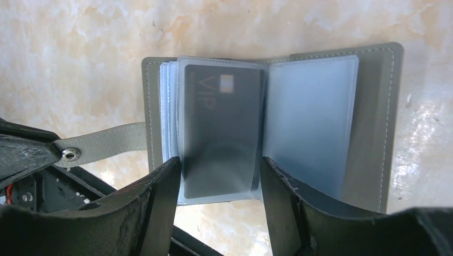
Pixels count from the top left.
Along the approach axis only, how far from the fingertips to the thin credit card at (222, 88) in inches? Round it. Don't use digits.
Answer:
one inch
The strap at (87, 149), relative to the gripper: left side or right side?
Answer:
left
Report the depth value at the strap at (87, 149). In inches, please. Round it. Don't use digits.
Answer:
six inches
